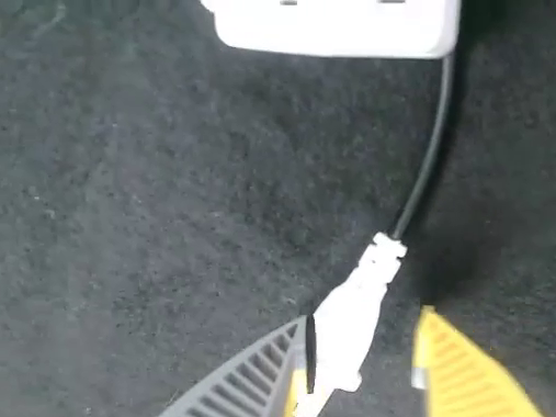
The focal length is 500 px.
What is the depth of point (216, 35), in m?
0.133
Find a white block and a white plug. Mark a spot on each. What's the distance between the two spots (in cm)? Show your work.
White block: pixel (335, 27), depth: about 10.4 cm
White plug: pixel (341, 329), depth: about 13.2 cm
Gap in the image plane: about 6.7 cm
Depth gap = 13.2 - 10.4 = 2.8 cm
Straight-line distance = sqrt(gap in the image plane^2 + depth gap^2) = sqrt(6.7^2 + 2.8^2) = 7.3 cm
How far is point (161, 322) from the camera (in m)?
0.164
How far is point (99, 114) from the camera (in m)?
0.148
